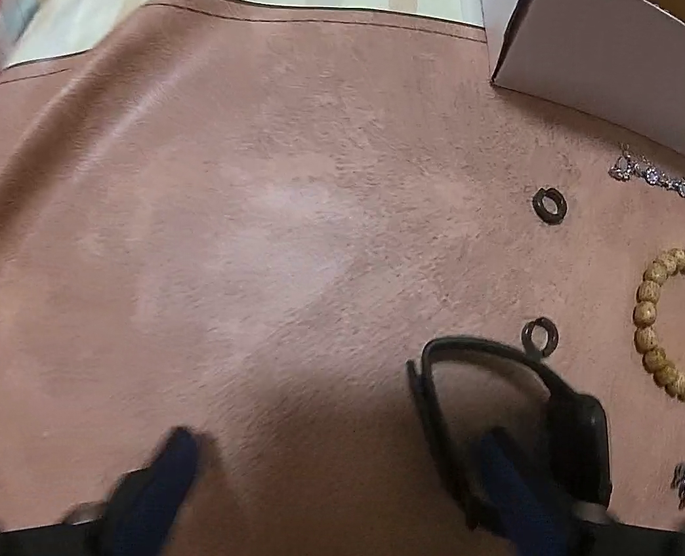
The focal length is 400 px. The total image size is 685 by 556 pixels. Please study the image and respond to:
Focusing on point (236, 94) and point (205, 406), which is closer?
point (205, 406)

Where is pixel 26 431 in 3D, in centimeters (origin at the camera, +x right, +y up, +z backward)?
(-12.8, -5.8, -11.6)

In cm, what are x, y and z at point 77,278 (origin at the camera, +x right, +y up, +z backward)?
(-10.0, 0.2, -12.9)

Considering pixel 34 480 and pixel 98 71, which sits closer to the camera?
pixel 34 480

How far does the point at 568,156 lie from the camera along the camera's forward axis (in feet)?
0.461

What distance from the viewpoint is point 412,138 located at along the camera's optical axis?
141 millimetres

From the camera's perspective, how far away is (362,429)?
0.390 feet

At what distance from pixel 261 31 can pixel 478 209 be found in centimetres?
12.1

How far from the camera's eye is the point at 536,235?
0.133 metres

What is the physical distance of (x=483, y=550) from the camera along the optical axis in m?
0.108

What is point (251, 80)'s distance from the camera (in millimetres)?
147

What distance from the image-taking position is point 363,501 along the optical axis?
114 mm

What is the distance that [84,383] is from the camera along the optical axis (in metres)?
0.121

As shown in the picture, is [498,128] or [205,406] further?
[498,128]

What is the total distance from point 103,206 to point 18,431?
0.326 ft

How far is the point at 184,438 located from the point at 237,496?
0.091 ft

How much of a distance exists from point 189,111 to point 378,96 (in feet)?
0.244

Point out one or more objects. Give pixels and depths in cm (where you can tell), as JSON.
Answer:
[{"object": "pink cloth", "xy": [203, 267], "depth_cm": 13.0}, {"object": "black watch band", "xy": [577, 425]}]
